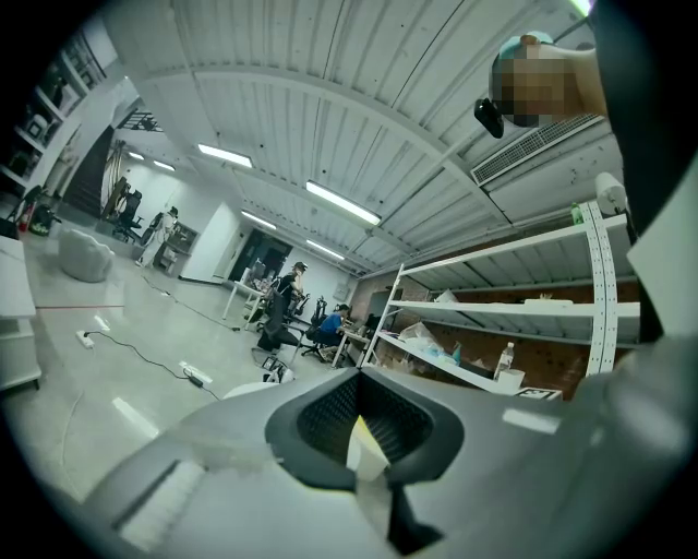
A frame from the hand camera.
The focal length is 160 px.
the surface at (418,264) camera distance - 10.1 ft
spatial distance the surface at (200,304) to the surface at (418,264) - 13.5 ft
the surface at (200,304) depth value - 7.6 ft
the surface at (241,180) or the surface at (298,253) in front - the surface at (241,180)
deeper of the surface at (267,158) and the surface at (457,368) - the surface at (267,158)
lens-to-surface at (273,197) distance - 10.7 ft
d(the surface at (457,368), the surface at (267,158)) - 11.4 ft
